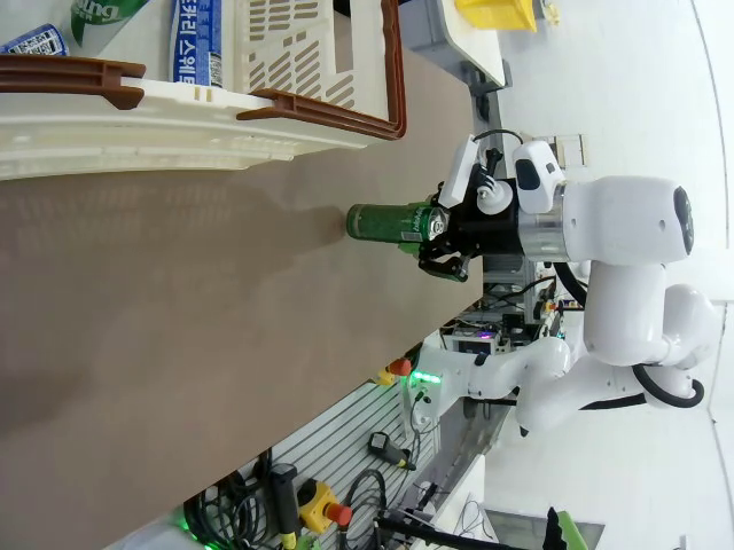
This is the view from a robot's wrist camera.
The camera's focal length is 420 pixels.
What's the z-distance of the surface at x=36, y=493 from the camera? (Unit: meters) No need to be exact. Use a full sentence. The surface at x=36, y=493 appears at a camera distance of 0.18 meters.
